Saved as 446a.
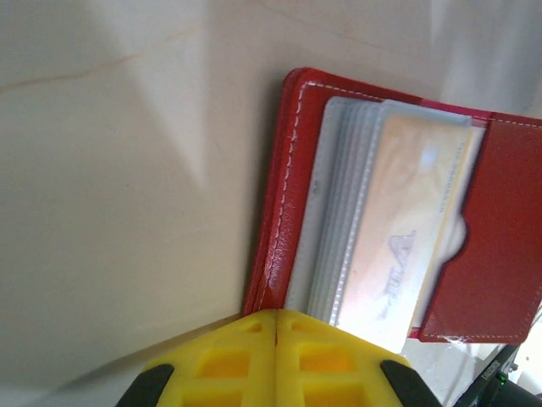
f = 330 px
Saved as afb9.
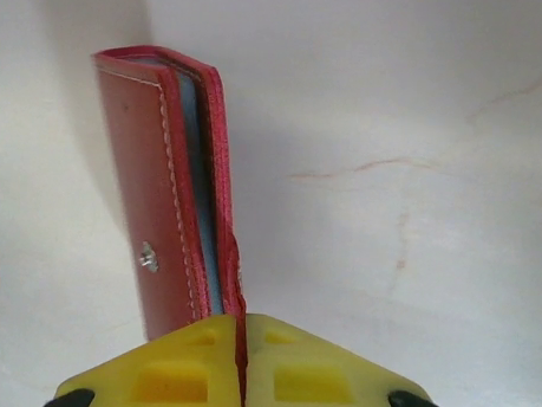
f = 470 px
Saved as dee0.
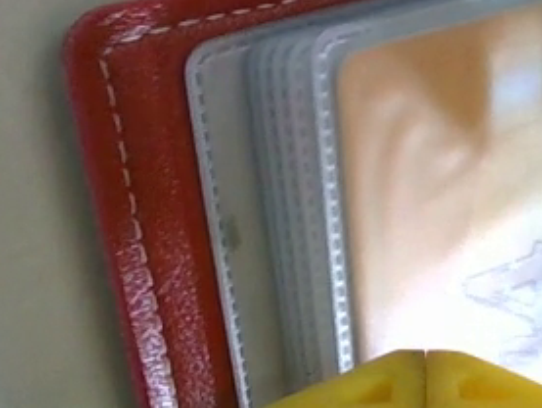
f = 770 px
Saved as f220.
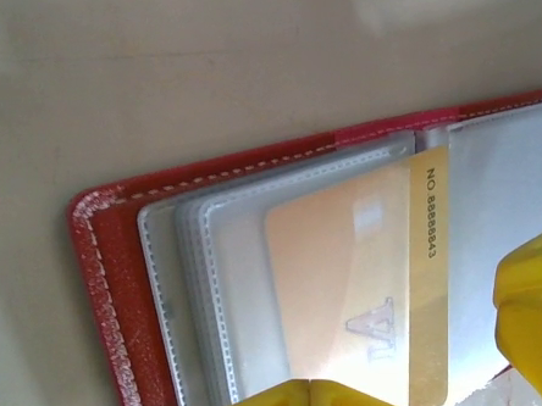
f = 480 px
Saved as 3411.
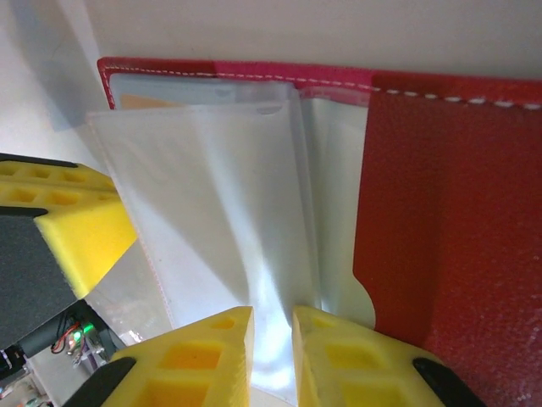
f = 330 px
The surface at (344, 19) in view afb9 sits 12.5 centimeters from the camera.
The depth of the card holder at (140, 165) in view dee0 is 8.0 centimeters.
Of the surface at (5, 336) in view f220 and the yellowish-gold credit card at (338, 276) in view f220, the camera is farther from the yellowish-gold credit card at (338, 276) in view f220.
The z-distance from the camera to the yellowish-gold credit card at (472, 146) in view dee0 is 9.2 centimeters.
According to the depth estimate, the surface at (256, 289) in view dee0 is 9.1 centimeters from the camera.
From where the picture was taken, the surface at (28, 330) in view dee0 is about 8.9 centimeters away.
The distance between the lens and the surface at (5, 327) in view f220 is 8.5 centimeters.
